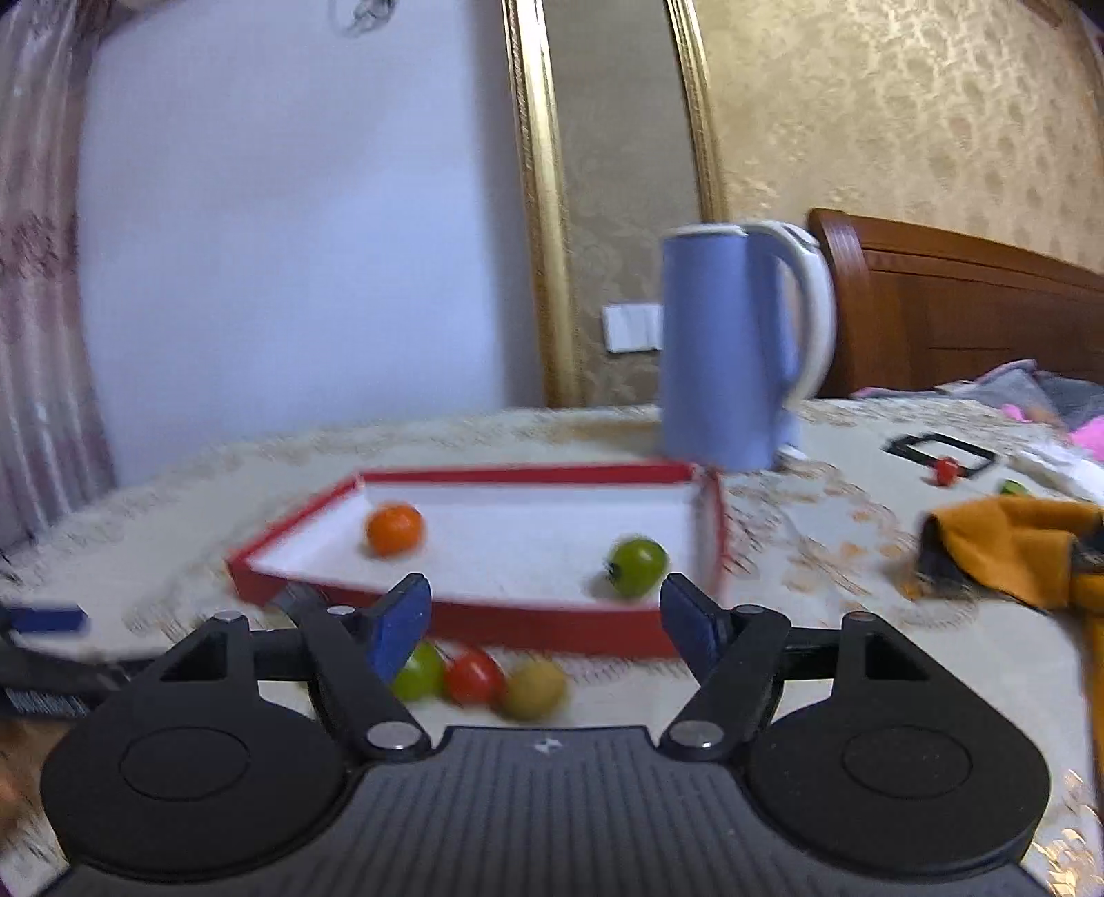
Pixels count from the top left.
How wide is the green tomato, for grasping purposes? About 0.035 m.
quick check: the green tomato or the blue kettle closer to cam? The green tomato.
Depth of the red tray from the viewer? About 0.246 m.
